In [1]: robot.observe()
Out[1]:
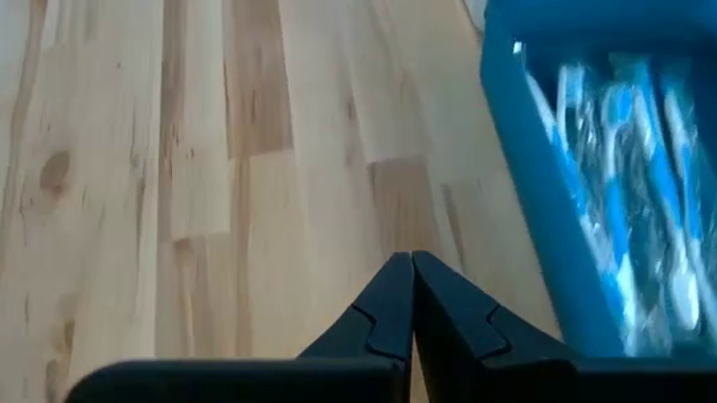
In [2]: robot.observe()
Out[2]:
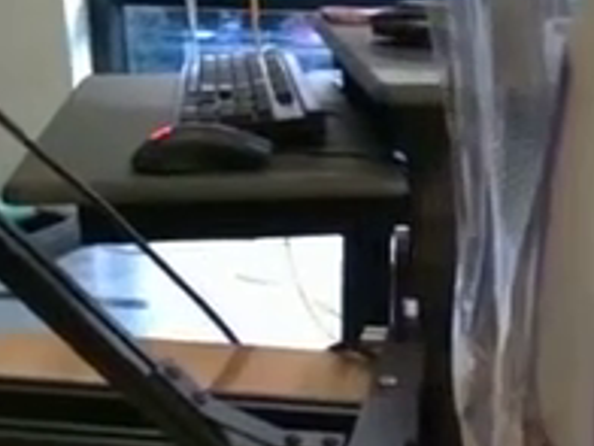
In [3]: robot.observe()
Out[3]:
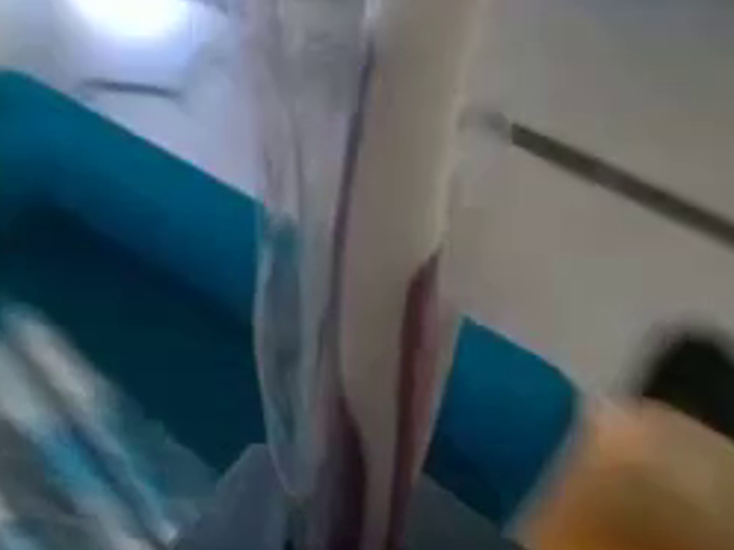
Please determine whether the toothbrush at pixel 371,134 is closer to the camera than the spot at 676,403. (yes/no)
Yes.

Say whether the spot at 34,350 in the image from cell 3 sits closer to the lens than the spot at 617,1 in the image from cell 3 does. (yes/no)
Yes.

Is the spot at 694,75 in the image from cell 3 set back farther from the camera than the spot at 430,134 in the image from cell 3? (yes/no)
Yes.

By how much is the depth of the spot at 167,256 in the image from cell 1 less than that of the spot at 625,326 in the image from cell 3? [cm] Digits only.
137.6

